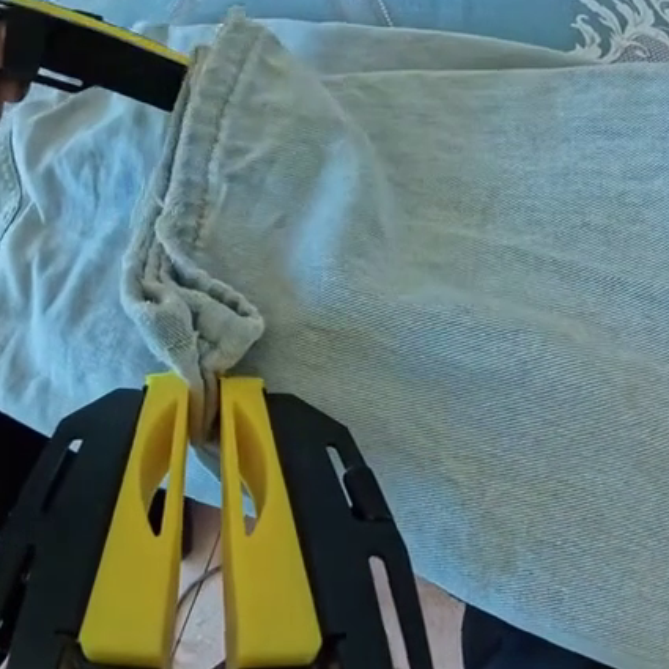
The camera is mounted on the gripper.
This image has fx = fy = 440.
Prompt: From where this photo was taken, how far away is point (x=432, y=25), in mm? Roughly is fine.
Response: 354 mm

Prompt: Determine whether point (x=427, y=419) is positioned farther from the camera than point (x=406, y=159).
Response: no

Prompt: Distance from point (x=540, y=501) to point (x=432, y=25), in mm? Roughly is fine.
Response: 381 mm

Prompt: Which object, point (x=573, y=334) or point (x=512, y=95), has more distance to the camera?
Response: point (x=512, y=95)

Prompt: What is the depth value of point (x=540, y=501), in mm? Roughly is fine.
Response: 206 mm

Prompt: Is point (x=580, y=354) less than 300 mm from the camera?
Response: yes

